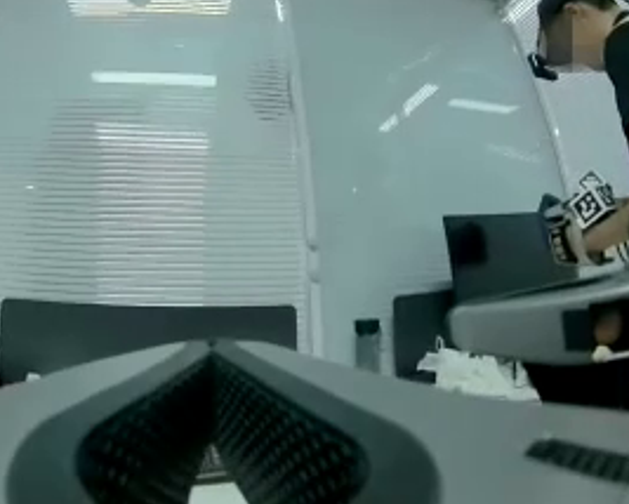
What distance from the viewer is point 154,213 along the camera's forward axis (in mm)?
866

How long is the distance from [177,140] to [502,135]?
1245 mm

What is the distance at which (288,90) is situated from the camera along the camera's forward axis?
1056 mm

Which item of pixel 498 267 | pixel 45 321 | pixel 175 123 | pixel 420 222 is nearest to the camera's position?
pixel 45 321

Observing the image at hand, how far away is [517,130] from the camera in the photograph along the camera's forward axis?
4.648ft

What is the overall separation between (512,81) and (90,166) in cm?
172.3

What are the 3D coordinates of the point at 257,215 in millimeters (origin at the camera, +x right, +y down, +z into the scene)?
(-153, -99, 975)

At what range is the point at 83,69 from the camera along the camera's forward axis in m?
0.811

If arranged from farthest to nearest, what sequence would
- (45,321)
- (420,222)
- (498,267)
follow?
(420,222)
(498,267)
(45,321)

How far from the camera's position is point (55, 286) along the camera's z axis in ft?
2.454

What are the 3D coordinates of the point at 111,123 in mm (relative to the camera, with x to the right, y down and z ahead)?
(-560, -353, 837)

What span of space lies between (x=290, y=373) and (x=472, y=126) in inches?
57.08

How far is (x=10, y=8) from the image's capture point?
0.713 meters

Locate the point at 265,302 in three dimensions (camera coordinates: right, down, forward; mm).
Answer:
(-127, 137, 957)

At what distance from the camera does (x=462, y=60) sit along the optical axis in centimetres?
136.3

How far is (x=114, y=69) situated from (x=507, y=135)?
148.8cm

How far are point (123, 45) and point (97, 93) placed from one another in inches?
7.63

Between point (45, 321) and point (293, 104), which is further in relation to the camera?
point (293, 104)

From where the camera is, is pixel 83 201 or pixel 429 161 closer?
pixel 83 201

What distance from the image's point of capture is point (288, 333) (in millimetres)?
942

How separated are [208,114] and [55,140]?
18.13 inches

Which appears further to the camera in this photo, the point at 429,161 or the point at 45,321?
the point at 429,161

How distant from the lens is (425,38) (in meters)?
1.301
